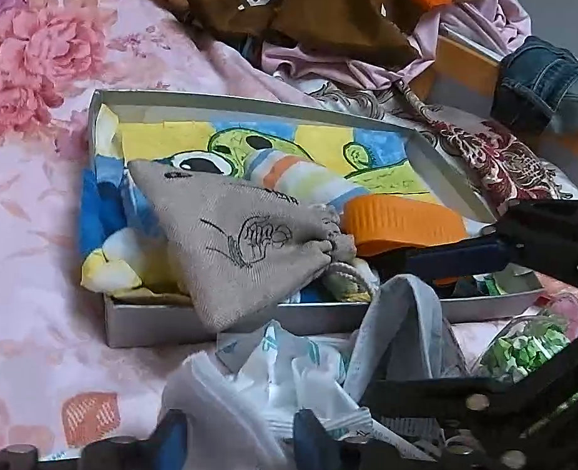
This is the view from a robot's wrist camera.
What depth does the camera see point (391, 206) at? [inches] Roughly 12.3 in from the viewpoint.
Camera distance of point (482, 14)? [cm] Point (482, 14) sits about 68.0 cm away.
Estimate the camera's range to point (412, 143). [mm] Maybe 520 mm.
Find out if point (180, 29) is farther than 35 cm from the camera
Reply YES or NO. YES
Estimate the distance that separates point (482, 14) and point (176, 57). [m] Best guess: 0.506 m.
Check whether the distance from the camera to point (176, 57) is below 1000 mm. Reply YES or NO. YES
